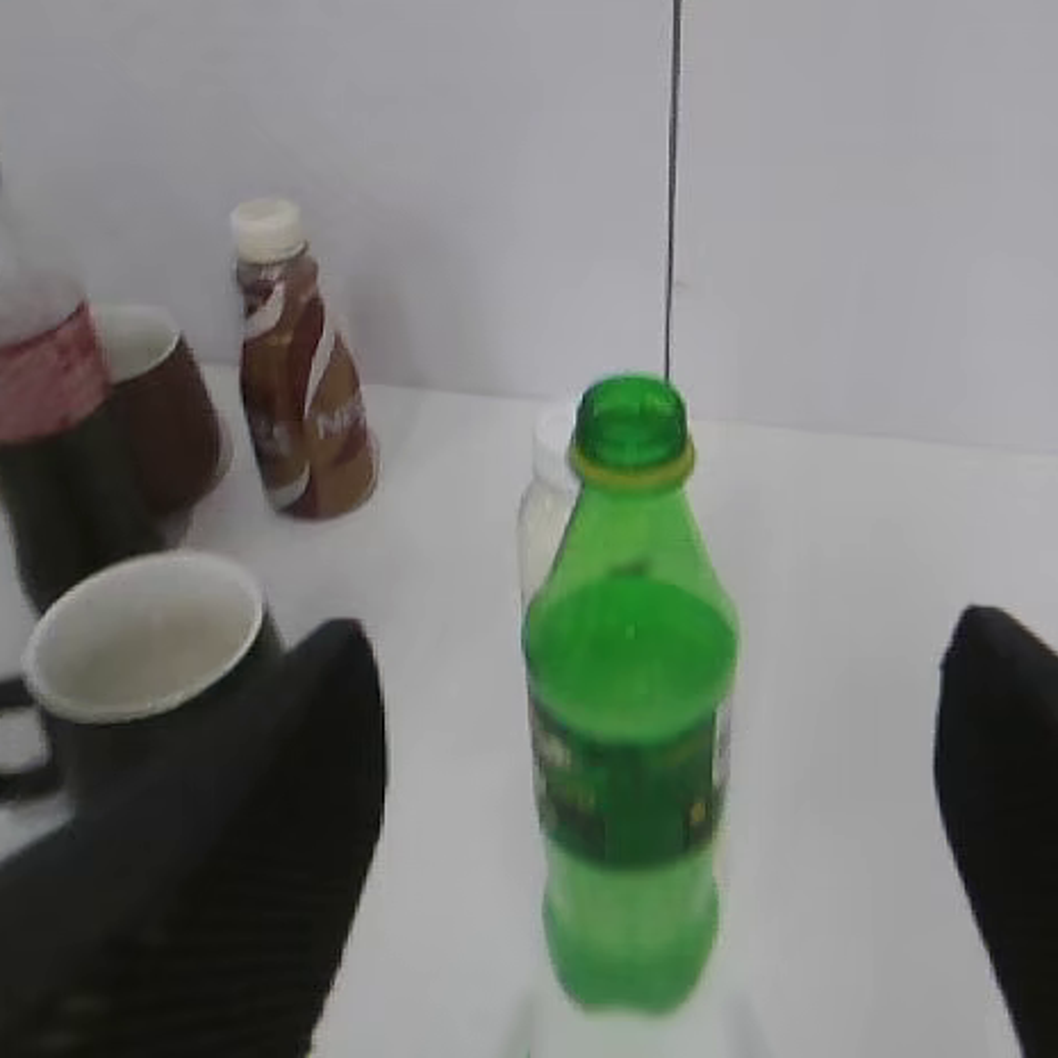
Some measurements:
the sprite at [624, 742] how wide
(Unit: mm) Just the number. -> 54
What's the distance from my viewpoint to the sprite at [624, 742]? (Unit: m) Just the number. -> 0.283
